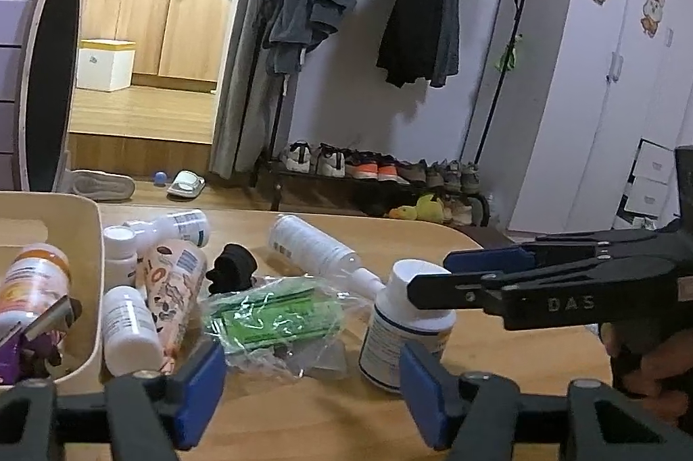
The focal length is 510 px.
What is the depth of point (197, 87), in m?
3.417
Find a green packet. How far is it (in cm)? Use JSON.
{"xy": [286, 310], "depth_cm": 30.9}
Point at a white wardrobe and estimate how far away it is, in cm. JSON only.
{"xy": [594, 96], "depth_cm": 202.9}
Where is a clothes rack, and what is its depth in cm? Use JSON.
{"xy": [268, 160], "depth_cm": 205.6}
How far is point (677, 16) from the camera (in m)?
1.979
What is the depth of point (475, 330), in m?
0.403
